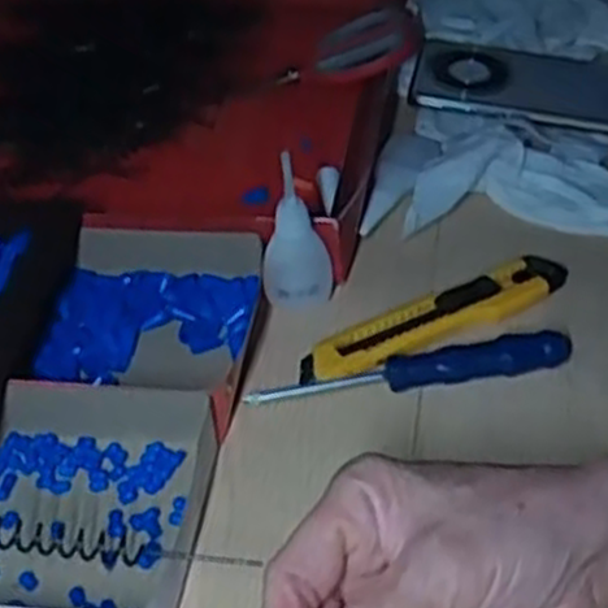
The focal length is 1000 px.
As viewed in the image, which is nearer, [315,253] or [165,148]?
[315,253]

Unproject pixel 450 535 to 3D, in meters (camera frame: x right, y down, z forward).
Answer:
(0.048, 0.076, 0.324)

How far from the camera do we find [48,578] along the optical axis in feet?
1.38

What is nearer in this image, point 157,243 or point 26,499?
point 26,499

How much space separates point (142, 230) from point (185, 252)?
0.03 metres

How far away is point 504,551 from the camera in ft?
1.06

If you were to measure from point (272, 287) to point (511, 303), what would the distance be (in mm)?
124

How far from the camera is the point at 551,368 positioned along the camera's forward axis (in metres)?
0.49

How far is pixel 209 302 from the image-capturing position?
0.54 m

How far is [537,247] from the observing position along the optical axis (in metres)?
0.56

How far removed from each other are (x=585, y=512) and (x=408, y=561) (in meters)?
0.06

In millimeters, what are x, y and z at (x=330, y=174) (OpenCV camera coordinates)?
(16, -76, 592)

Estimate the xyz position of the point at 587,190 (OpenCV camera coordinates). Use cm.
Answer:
(16.7, -6.7, 58.4)

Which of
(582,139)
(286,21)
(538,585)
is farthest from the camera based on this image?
(286,21)

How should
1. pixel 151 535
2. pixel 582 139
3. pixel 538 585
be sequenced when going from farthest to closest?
pixel 582 139 → pixel 151 535 → pixel 538 585

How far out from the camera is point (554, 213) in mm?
574

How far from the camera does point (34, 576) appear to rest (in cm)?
42.2

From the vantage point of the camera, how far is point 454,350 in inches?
18.96

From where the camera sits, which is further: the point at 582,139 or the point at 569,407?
the point at 582,139

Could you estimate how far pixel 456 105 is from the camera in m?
0.64

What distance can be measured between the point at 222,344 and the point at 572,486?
0.22 m

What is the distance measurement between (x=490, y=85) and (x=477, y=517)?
39.1 centimetres

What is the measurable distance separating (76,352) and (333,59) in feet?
0.88
